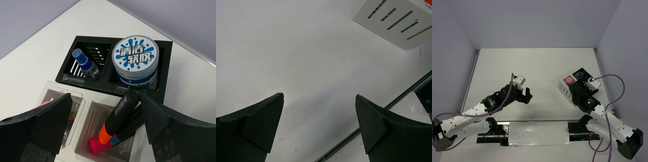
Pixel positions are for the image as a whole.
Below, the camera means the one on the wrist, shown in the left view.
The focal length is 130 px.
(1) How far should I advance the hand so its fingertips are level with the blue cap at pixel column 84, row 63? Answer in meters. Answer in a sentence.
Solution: For the fingertips to be even with the blue cap at pixel column 84, row 63, the arm must advance 0.093 m.
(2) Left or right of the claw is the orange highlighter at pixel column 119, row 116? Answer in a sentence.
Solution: In the photo, the orange highlighter at pixel column 119, row 116 is found to the right of the gripper.
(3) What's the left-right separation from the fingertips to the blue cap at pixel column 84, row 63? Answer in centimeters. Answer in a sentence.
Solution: Compared with the fingertips, the blue cap at pixel column 84, row 63 sits off to the side by 4.2 cm left.
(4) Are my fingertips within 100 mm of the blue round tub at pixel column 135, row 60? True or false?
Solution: true
